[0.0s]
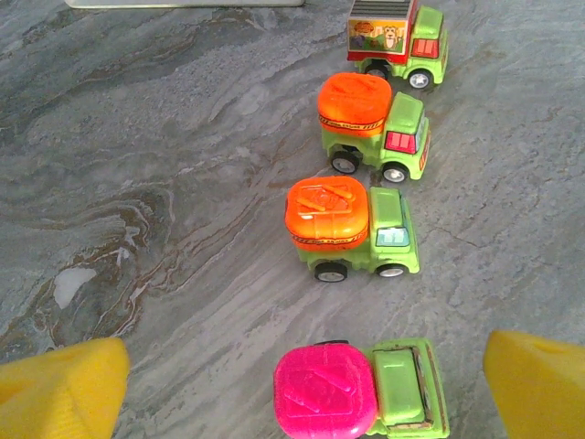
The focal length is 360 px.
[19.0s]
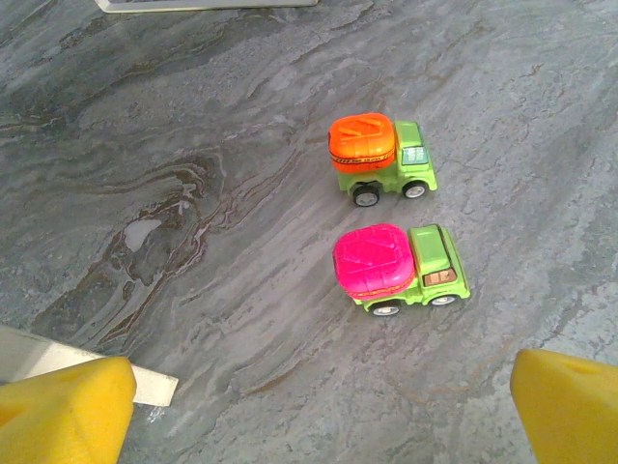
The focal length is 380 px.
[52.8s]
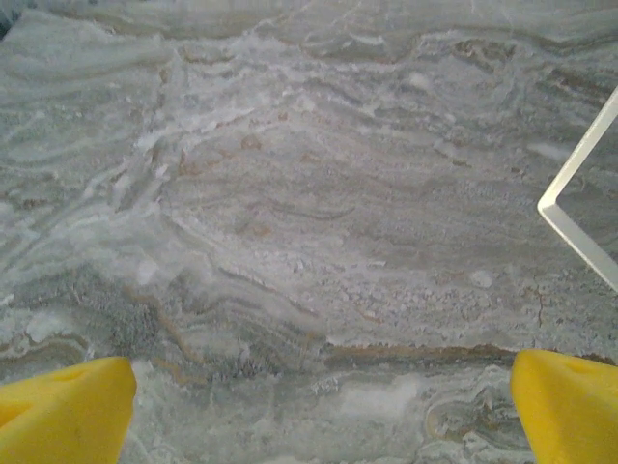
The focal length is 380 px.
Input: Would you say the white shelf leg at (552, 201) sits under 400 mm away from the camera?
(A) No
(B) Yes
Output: (B) Yes
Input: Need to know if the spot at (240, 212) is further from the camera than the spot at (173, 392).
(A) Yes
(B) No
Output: (A) Yes
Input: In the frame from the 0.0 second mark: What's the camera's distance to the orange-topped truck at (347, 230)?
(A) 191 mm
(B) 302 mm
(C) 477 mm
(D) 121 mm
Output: (D) 121 mm
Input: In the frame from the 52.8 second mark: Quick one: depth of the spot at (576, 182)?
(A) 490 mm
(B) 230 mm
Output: (B) 230 mm
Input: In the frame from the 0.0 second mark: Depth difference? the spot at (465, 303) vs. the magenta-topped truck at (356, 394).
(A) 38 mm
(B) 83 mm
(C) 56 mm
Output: (A) 38 mm
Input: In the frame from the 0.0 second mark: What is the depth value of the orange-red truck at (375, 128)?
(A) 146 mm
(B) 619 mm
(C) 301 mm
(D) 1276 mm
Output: (A) 146 mm
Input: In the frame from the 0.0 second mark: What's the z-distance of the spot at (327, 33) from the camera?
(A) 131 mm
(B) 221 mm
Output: (B) 221 mm
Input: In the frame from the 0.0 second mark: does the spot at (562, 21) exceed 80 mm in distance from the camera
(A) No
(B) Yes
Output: (B) Yes
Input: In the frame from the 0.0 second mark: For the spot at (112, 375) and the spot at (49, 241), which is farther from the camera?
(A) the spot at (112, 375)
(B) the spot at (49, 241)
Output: (B) the spot at (49, 241)
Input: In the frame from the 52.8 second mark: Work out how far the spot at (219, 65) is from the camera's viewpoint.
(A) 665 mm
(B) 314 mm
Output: (B) 314 mm
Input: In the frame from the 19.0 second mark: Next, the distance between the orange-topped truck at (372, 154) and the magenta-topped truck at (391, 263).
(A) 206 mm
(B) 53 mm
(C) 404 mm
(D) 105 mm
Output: (B) 53 mm
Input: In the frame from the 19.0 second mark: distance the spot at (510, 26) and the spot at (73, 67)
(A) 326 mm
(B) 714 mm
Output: (A) 326 mm
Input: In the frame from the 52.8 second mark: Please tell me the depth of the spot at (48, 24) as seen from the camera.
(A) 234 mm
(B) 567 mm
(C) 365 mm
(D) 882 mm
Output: (C) 365 mm
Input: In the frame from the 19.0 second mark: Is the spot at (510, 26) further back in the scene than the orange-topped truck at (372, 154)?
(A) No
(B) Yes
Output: (B) Yes
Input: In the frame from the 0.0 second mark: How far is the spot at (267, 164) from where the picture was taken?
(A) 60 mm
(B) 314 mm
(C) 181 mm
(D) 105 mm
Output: (C) 181 mm
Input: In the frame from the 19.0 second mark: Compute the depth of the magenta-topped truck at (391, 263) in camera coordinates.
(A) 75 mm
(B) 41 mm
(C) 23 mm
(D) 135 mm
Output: (D) 135 mm
